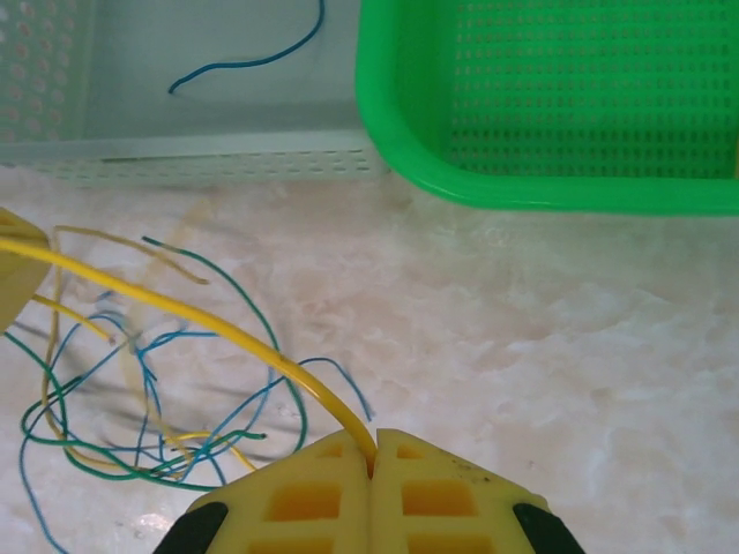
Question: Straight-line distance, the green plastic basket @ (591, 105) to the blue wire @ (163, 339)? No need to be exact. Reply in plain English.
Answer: The vector from the green plastic basket @ (591, 105) to the blue wire @ (163, 339) has a length of 32 centimeters.

